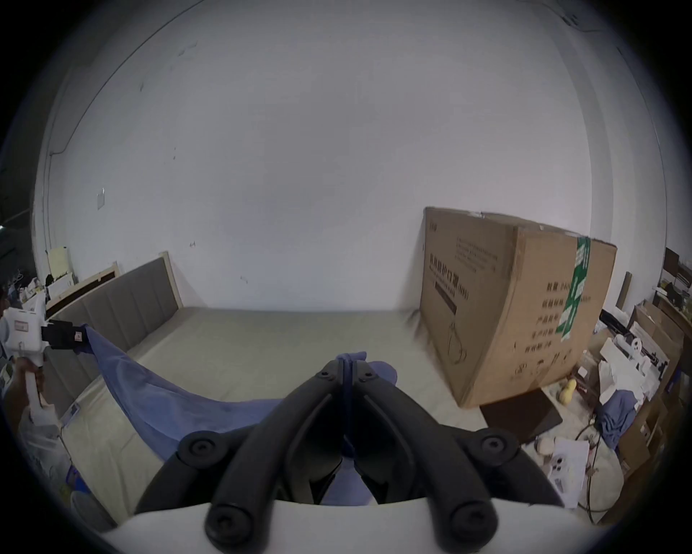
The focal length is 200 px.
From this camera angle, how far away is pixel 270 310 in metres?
1.062

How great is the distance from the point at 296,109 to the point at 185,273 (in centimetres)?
112.6

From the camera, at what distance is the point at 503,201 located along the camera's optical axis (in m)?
0.779

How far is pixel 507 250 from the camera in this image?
0.311m

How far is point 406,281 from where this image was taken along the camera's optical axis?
0.971 m

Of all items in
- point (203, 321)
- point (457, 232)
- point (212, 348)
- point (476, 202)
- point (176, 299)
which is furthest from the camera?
point (176, 299)

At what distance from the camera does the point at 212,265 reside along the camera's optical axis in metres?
1.012

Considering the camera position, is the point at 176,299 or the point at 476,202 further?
the point at 176,299

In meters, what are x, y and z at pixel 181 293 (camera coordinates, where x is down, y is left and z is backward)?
(0.107, 1.105, -1.094)

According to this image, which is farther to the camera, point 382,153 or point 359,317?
point 359,317

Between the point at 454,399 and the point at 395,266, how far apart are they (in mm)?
629

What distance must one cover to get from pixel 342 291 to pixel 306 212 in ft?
1.366

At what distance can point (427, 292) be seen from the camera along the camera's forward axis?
0.869 metres

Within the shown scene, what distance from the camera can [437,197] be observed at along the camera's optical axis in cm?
81.9

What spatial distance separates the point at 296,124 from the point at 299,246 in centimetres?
57.6

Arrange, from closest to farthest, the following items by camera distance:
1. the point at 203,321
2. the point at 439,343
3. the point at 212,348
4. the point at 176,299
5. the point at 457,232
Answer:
the point at 457,232, the point at 439,343, the point at 212,348, the point at 203,321, the point at 176,299

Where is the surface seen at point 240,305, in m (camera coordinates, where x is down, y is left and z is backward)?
(0.160, 0.603, -1.081)

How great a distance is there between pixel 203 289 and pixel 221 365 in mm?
650

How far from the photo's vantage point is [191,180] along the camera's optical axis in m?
0.845

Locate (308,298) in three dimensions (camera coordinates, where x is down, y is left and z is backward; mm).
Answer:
(105, 190, -1033)

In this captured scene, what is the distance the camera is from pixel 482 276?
1.351 feet

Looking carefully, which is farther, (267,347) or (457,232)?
(267,347)

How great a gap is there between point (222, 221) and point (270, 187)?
12.70 inches
